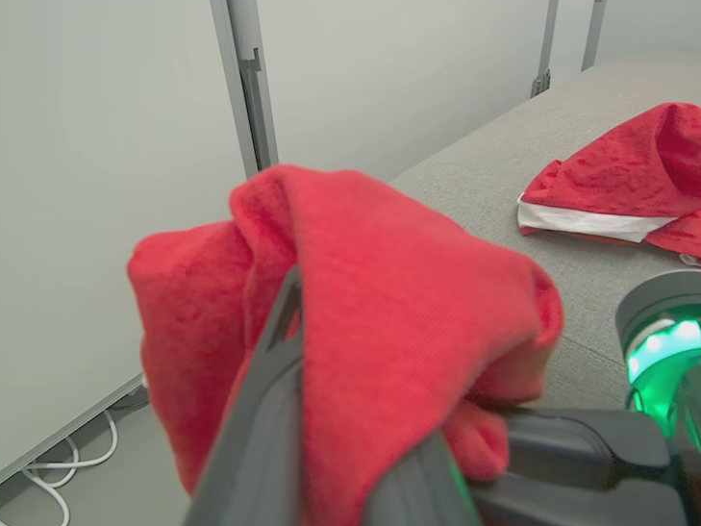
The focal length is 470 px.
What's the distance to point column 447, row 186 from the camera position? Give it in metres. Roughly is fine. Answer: 0.58
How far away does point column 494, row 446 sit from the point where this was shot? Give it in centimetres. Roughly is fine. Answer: 11
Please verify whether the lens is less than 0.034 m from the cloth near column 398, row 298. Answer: no
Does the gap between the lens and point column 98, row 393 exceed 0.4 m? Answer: yes
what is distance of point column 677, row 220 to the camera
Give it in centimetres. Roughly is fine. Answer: 42
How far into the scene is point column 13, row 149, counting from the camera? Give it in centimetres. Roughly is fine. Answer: 49
